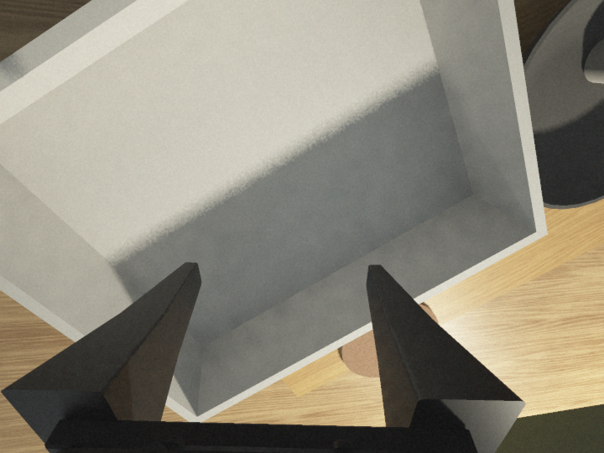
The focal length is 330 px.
What's the range from the camera to point (x=341, y=133)? Answer: around 221 mm
distance point (x=101, y=304) and point (x=2, y=221) Answer: around 68 mm
is the bin located at (x=262, y=169) further away than 500 mm from cam Answer: no
Please identify which of point (x=185, y=371) and point (x=101, y=304) is nearest the camera. Answer: point (x=101, y=304)
